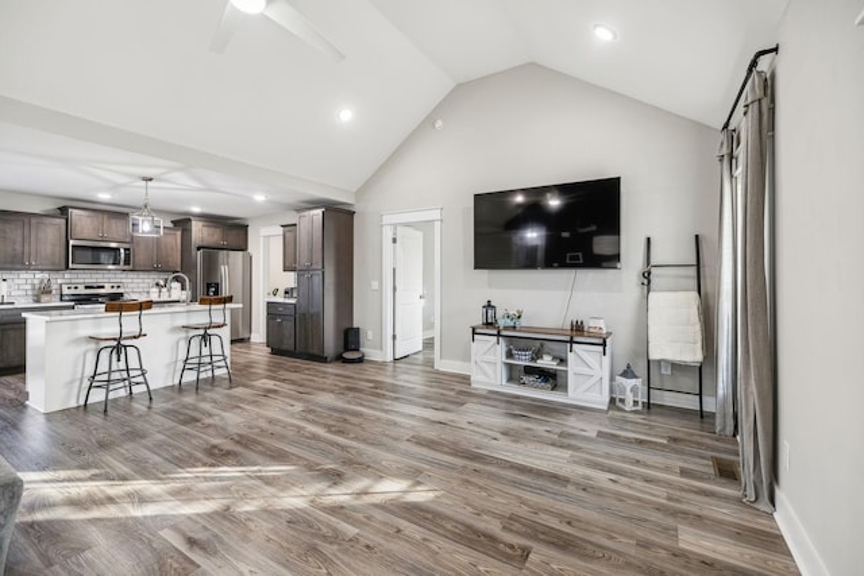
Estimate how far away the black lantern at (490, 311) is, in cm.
473.4
